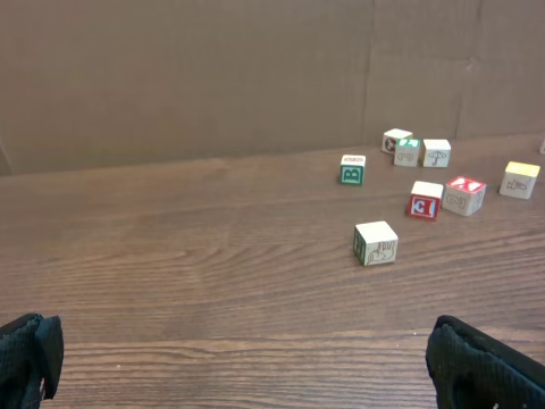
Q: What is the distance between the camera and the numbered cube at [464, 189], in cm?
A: ~39.6 cm
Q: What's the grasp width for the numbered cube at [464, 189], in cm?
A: ~4.1 cm
